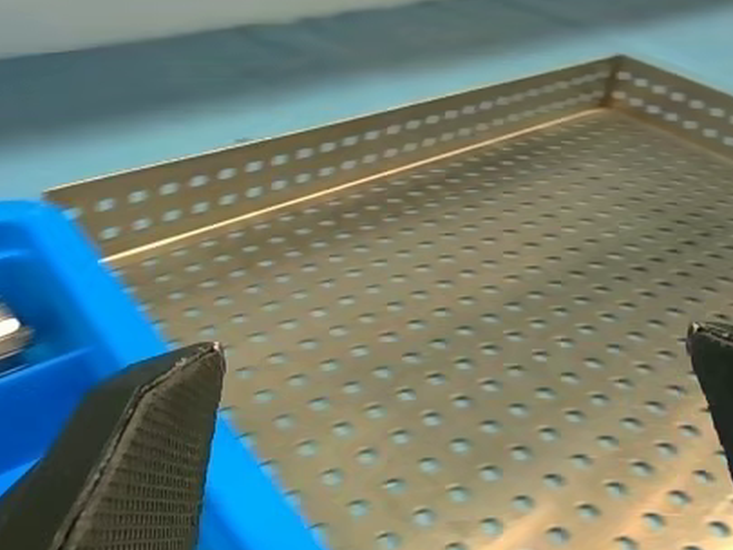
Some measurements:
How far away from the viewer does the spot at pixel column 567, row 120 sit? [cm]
49.4
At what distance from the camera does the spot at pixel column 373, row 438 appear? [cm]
25.3
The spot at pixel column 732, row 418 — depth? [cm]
9.4
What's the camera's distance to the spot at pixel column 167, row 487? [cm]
8.5
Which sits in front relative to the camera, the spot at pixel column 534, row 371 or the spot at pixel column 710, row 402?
spot at pixel column 710, row 402
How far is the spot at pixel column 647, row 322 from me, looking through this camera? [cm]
31.5
